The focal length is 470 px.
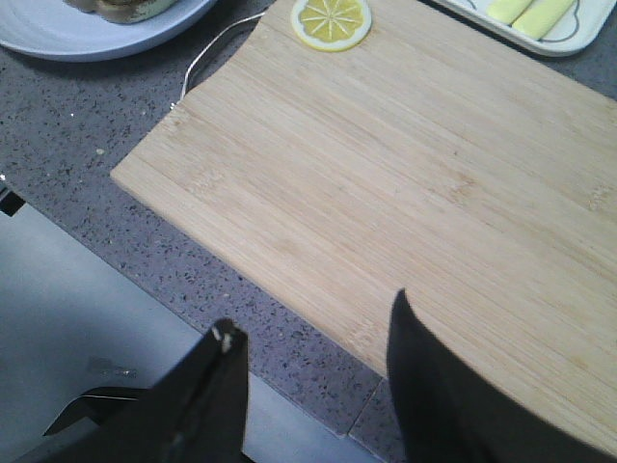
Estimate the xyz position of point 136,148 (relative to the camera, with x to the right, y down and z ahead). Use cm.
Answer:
(-11.0, -4.7, 30.9)

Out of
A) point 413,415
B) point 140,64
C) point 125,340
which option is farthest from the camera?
point 125,340

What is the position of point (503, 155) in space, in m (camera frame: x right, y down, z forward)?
(0.128, -0.042, 0.308)

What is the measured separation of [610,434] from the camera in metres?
0.247

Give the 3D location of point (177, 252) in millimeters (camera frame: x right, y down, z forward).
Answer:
(-81, 20, 300)

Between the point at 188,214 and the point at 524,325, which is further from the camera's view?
the point at 188,214

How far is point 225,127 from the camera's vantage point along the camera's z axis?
31.5 centimetres

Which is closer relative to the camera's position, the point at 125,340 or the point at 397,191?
the point at 397,191

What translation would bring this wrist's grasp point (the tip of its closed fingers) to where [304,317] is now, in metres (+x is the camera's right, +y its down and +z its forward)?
(-0.004, 0.024, 0.157)

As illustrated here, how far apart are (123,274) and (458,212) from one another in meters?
0.210

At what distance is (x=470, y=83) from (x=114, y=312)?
1.079 meters

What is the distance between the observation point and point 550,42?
1.163ft

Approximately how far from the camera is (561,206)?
11.59 inches

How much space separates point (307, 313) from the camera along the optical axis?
0.891 ft

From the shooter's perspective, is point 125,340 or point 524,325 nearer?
point 524,325

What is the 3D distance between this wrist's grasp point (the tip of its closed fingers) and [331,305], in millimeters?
157

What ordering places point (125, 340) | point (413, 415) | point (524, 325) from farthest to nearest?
point (125, 340) > point (524, 325) > point (413, 415)

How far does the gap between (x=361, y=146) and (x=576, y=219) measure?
0.453 ft

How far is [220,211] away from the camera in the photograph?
29.3 cm

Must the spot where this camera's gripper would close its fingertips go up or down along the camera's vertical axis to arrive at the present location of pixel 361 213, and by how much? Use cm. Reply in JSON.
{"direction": "up", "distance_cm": 3.6}

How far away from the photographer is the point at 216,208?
0.965ft

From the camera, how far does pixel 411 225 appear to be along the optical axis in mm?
289

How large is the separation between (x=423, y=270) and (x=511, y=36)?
0.196m

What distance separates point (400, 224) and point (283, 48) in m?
0.153

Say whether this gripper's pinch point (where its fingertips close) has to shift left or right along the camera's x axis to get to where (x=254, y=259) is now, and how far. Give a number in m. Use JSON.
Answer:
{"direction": "left", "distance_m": 0.033}

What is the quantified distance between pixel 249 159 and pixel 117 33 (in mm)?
156

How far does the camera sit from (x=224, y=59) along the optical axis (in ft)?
1.158
